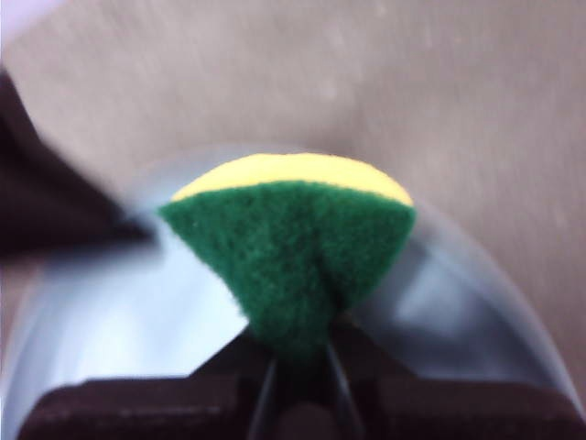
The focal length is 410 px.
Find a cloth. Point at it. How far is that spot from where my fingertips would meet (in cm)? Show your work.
Where the fingertips would meet: at (299, 298), depth ~ 13.4 cm
Cloth: at (293, 252), depth ~ 8.7 cm
Ahead = object depth - fingertip depth = 8.7 - 13.4 = -4.7 cm
Right of the fingertips ~ -0.1 cm
Down from the fingertips ~ -1.9 cm
Straight-line distance = sqrt(ahead**2 + right**2 + down**2) = sqrt((-4.7)**2 + (-0.1)**2 + (-1.9)**2) = 5.1 cm
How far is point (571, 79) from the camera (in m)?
0.40
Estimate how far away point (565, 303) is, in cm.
30.8
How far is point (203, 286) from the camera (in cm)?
21.9
